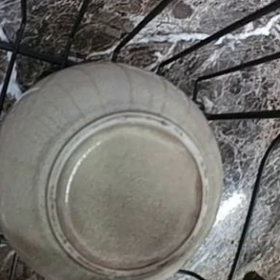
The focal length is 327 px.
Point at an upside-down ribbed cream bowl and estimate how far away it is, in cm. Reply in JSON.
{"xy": [105, 180], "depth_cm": 10.8}
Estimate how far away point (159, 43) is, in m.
0.21
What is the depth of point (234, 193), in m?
0.22
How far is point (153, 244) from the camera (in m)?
0.11
